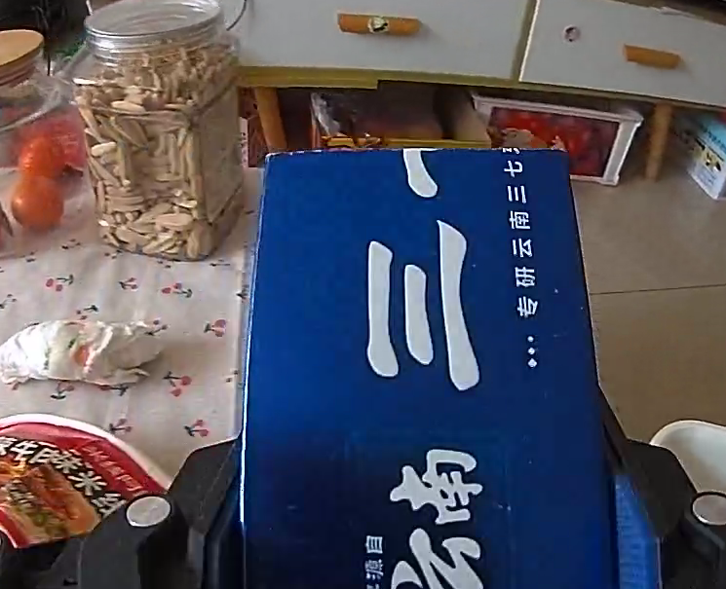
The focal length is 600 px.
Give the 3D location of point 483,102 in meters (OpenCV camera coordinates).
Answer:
(0.206, -0.332, 0.988)

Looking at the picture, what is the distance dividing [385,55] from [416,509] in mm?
876

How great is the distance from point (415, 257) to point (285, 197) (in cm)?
2.5

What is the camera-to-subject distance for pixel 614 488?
0.278 feet

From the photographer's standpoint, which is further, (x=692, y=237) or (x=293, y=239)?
(x=692, y=237)

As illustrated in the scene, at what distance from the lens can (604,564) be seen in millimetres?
79

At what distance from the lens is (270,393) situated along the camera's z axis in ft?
0.298

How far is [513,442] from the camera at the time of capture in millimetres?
87

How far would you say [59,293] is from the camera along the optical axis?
0.338m

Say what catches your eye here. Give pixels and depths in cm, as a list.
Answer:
- box (426, 460): 8.6 cm
- torn wrapper (26, 485): 18.1 cm
- crumpled tissue (80, 350): 27.8 cm

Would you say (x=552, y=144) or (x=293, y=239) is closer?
(x=293, y=239)

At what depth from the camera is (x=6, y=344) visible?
0.283 m

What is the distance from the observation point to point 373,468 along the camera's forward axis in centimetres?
8.6

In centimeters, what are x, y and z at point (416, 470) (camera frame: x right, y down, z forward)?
(0.7, 2.6, 8.6)

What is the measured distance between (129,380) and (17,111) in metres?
0.189

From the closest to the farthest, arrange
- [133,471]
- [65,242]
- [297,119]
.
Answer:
1. [133,471]
2. [65,242]
3. [297,119]

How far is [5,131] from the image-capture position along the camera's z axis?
0.323 meters

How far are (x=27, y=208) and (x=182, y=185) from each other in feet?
0.392
